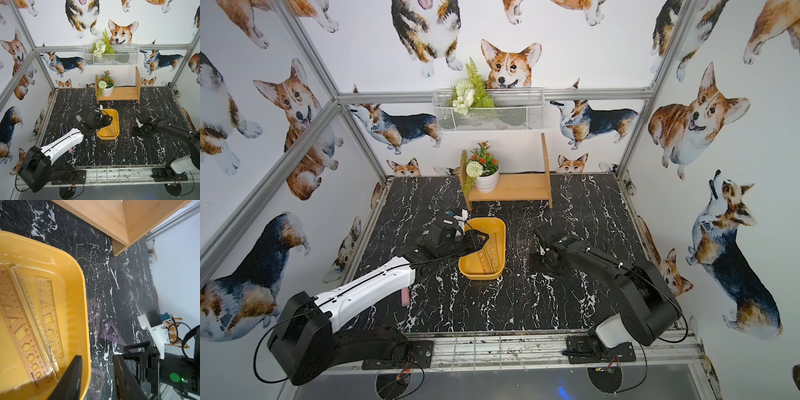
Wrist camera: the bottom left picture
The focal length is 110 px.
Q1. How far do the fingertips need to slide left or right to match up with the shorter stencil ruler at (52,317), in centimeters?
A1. 9.3 cm left

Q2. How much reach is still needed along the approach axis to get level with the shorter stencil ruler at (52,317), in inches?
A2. 4.7 in

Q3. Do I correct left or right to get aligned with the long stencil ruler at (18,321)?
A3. left

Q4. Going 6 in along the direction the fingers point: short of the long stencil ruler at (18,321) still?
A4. no

